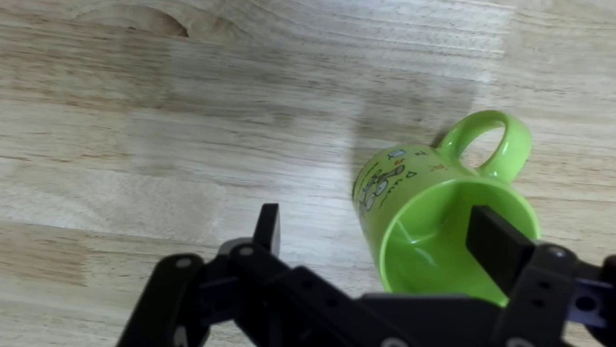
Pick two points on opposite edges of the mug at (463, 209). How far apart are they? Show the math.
Physical size ≈ 9.4 cm
Edges: (359, 218), (529, 204)
Size in pixels = √((529 - 359)² + (218 - 204)²) = 171 px
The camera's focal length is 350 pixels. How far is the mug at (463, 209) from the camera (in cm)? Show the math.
Depth = focal length × physical size / size in pixels = 350 × 9.4 / 171 = 19.2 cm
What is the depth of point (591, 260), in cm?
29.7
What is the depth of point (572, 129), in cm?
26.6
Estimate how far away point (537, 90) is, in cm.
25.7
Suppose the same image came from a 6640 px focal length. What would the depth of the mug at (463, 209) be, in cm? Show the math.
Depth = focal length × physical size / size in pixels = 6640 × 9.4 / 171 = 365.0 cm
